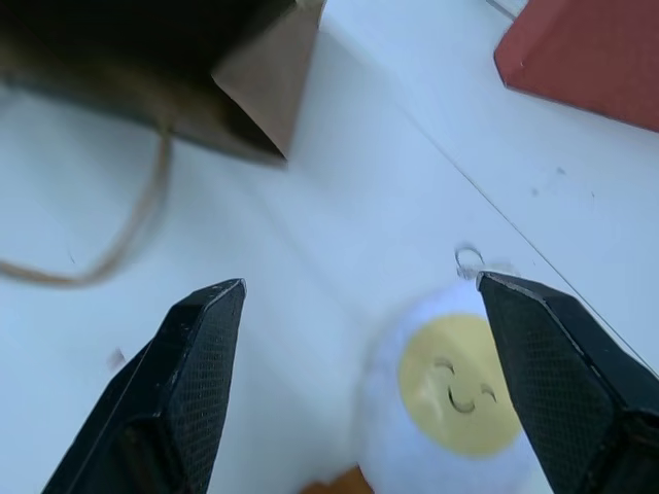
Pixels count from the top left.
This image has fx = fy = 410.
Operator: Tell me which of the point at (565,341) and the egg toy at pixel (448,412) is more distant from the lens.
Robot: The egg toy at pixel (448,412) lies farther out.
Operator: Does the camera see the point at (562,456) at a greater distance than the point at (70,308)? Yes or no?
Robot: No
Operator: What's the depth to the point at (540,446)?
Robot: Roughly 3.0 inches from the viewpoint.
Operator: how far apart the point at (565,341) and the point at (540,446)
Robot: Approximately 0.9 inches.
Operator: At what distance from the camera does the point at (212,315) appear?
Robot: Its depth is about 3.2 inches.
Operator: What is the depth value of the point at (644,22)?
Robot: Roughly 12.1 inches from the viewpoint.
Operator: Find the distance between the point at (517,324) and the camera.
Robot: Somewhere near 3.3 inches.
